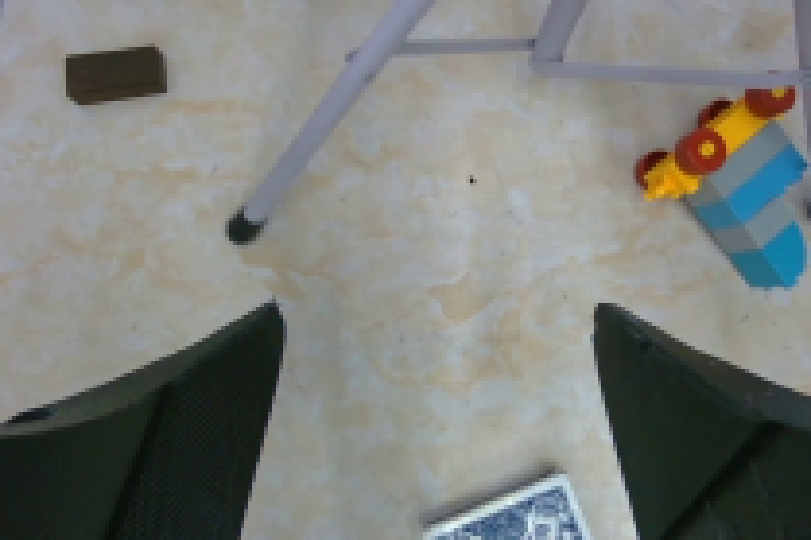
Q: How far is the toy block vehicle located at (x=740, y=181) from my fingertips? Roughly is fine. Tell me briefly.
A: roughly 26 cm
